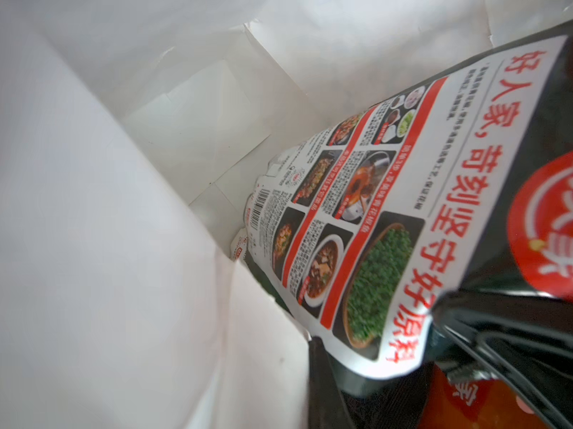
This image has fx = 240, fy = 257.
Pixel (x=467, y=216) is at a depth of 3.3 inches.
As far as I can tell, the black packet located at (x=392, y=208) is 4.1 inches from the camera.
Between pixel (x=570, y=347) and pixel (x=479, y=60), the more distant from the lens is pixel (x=479, y=60).
The difference in camera distance, pixel (x=314, y=233) minus pixel (x=501, y=95), is 2.0 inches.
Checking pixel (x=535, y=304) against pixel (x=419, y=313), the one with less depth is pixel (x=535, y=304).
In the real scene, pixel (x=314, y=233) and the black packet located at (x=392, y=208) are separated by 1.8 inches, point to point.
